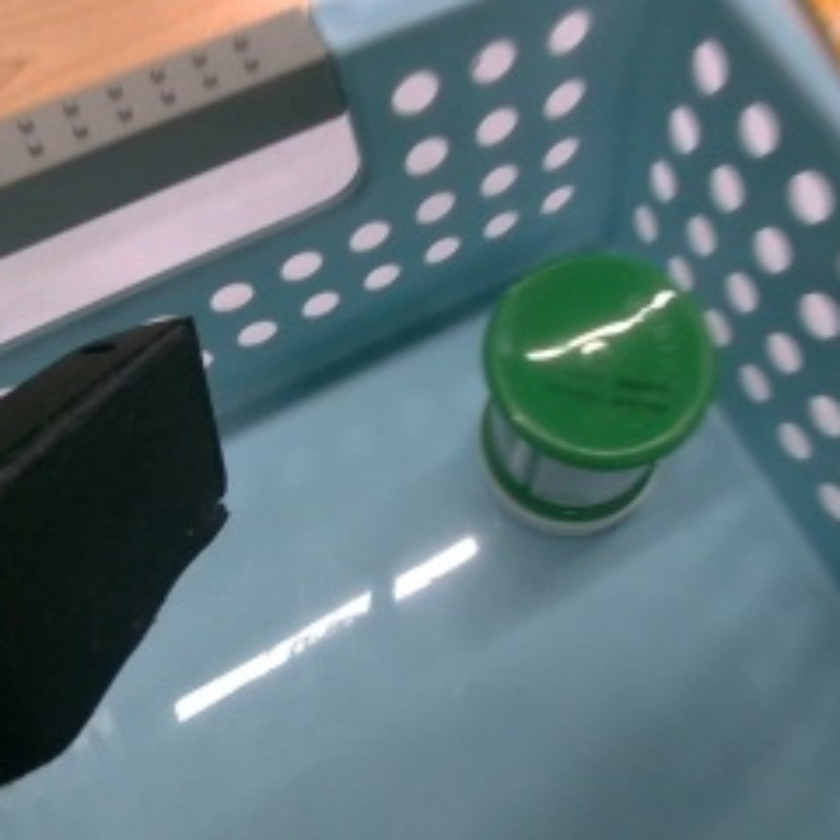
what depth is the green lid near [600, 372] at 12.7 centimeters.
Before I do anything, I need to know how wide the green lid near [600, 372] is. 3.8 centimeters.
